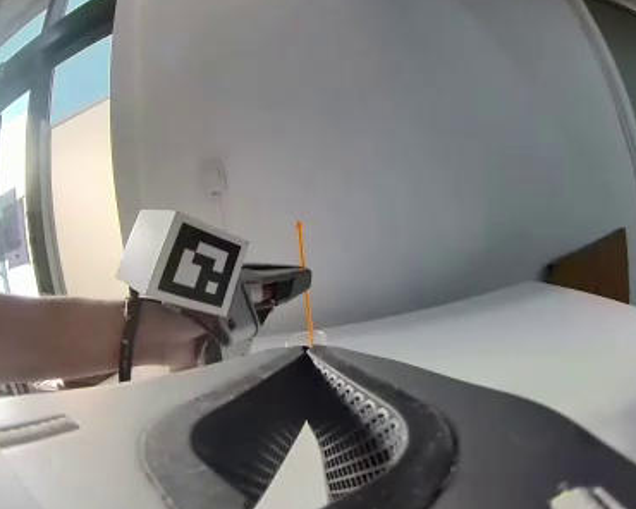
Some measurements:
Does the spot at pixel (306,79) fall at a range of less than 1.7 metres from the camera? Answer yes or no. yes
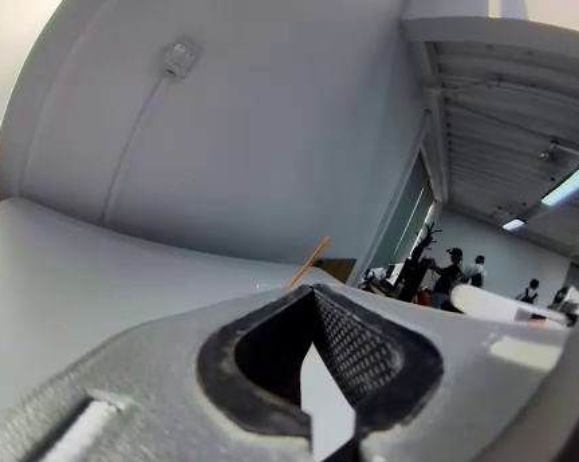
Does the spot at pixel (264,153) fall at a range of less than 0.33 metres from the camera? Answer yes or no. no
